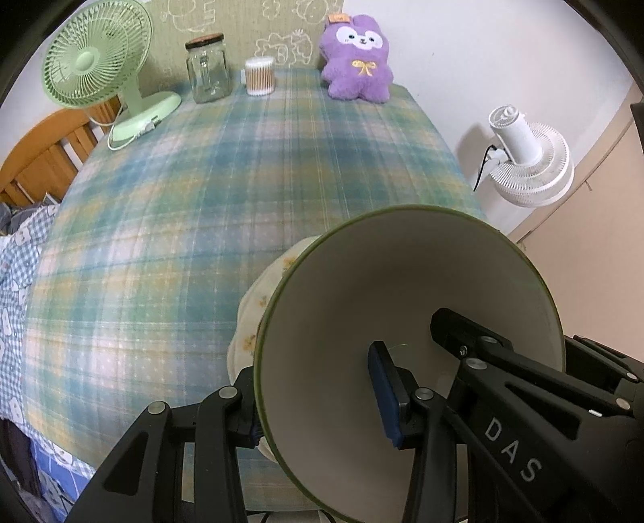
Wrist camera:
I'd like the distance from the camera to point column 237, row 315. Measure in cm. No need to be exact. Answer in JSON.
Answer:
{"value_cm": 20}
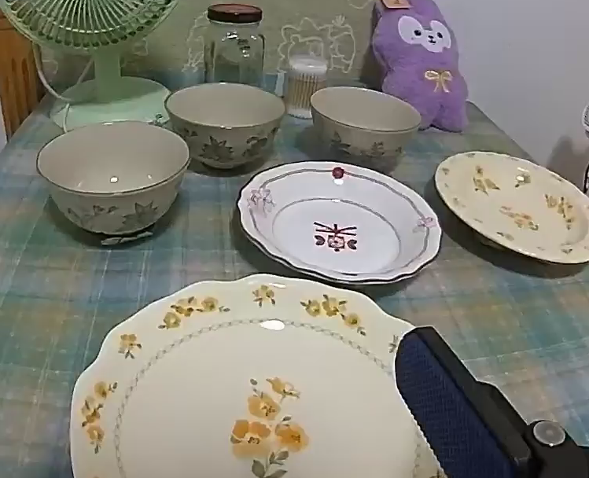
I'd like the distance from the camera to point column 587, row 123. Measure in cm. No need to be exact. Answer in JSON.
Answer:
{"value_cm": 75}
